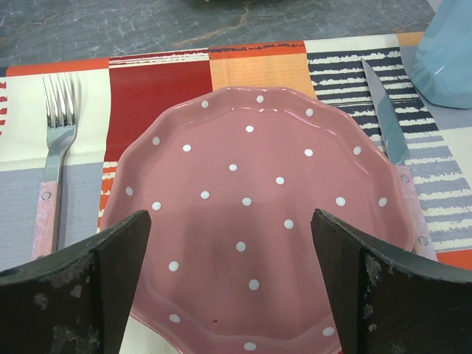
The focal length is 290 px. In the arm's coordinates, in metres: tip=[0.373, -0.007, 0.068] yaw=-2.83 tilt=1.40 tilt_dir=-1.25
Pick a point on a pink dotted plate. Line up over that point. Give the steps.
Pink dotted plate: pixel (231, 171)
Spot straight below the gripper: (232, 244)
Gap right in the image ~ 0.000 m
Gap up in the image ~ 0.055 m
Image right, in the arm's axes = (cos(yaw), sin(yaw)) = (cos(-2.83), sin(-2.83)) = (-0.952, -0.307)
Image up, in the arm's axes = (-sin(yaw), cos(yaw)) = (0.307, -0.952)
Move = gap right * image right + gap up * image up = 0.000 * (-0.952, -0.307) + 0.055 * (0.307, -0.952) = (0.017, -0.052) m
Goal = tip + move = (0.373, -0.007) + (0.017, -0.052) = (0.390, -0.059) m
Distance to move = sqrt(0.017**2 + (-0.052)**2) = 0.055 m
Lined up to begin with (within 0.02 m)? 0.055 >= 0.02, so no
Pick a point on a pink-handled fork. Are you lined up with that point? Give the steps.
Pink-handled fork: pixel (61, 119)
Spot straight below the gripper: (232, 244)
Gap right in the image ~ -0.147 m
Gap up in the image ~ 0.110 m
Image right, in the arm's axes = (cos(yaw), sin(yaw)) = (cos(-2.83), sin(-2.83)) = (-0.952, -0.307)
Image up, in the arm's axes = (-sin(yaw), cos(yaw)) = (0.307, -0.952)
Move = gap right * image right + gap up * image up = -0.147 * (-0.952, -0.307) + 0.110 * (0.307, -0.952) = (0.174, -0.060) m
Goal = tip + move = (0.373, -0.007) + (0.174, -0.060) = (0.547, -0.067) m
Distance to move = sqrt(0.174**2 + (-0.060)**2) = 0.184 m
Lined up (within 0.02 m)? 0.184 >= 0.02, so no
